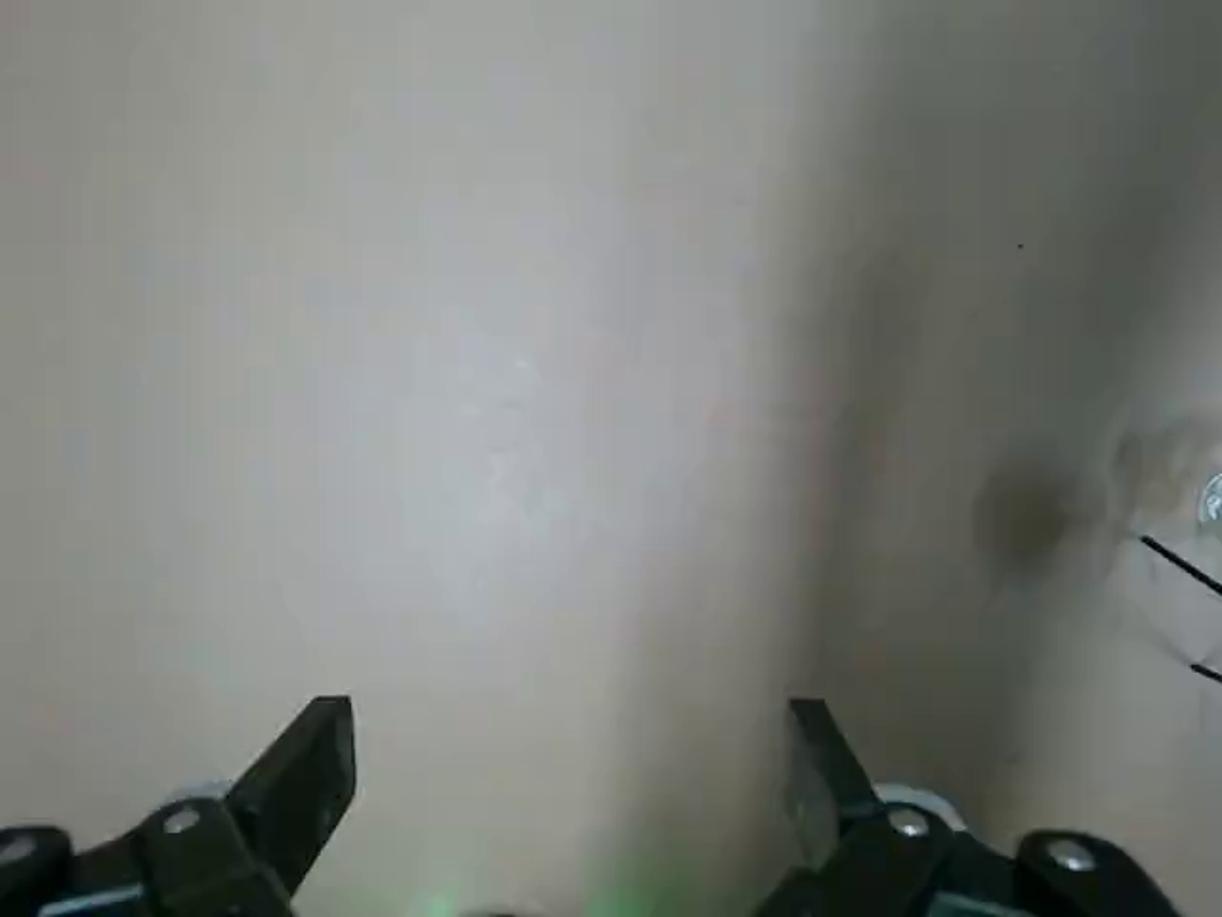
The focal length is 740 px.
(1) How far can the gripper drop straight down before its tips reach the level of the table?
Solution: 39.9 cm
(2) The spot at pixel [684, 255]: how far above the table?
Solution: 0.0 cm
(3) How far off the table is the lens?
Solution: 53.5 cm
